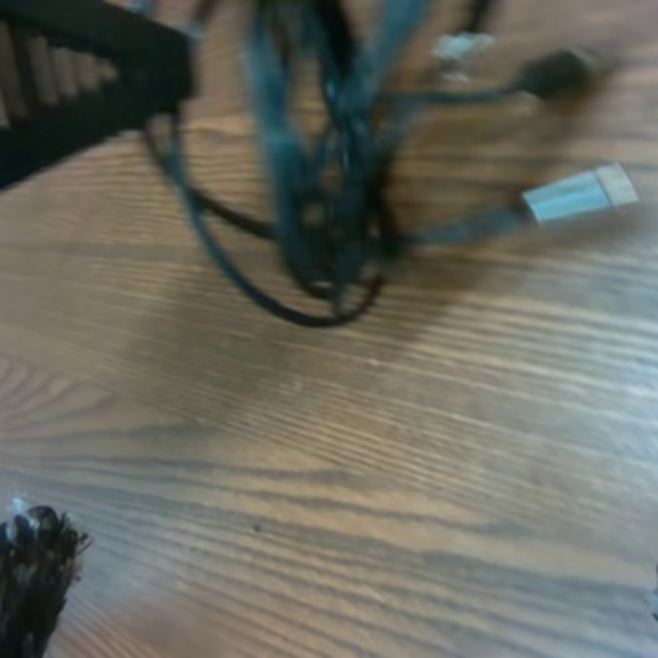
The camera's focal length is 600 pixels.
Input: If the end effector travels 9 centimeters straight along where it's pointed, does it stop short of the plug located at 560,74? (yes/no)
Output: yes
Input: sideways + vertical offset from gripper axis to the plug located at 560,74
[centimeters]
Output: You'd go 6.5 centimeters right and 6.6 centimeters up.
